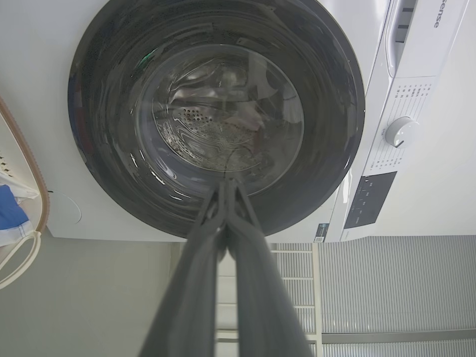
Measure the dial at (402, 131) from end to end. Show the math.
Actual span ≈ 5.6 cm
Endpoints: (393, 145), (411, 119)
Span in pixels = √((411 - 393)² + (145 - 119)²) = 32 px
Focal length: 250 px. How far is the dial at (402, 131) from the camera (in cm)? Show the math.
Depth = focal length × actual span / span in pixels = 250 × 5.6 / 32 = 43.8 cm
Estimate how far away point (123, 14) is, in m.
0.324
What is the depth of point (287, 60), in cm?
37.1
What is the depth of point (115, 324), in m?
0.986
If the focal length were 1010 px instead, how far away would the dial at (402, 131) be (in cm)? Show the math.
Depth = focal length × actual span / span in pixels = 1010 × 5.6 / 32 = 176.8 cm
